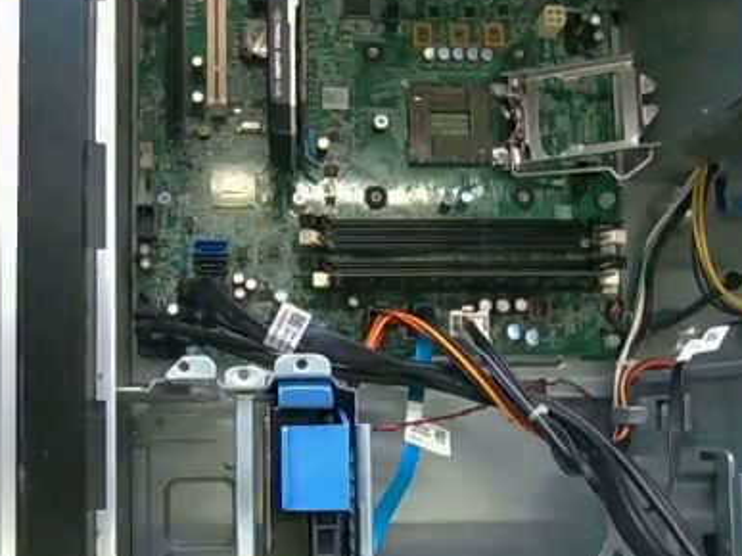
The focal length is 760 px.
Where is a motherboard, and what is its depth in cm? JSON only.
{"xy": [382, 92], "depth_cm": 38.5}
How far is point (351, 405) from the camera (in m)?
0.247
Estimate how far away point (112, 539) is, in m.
0.221
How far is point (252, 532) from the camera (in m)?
0.237
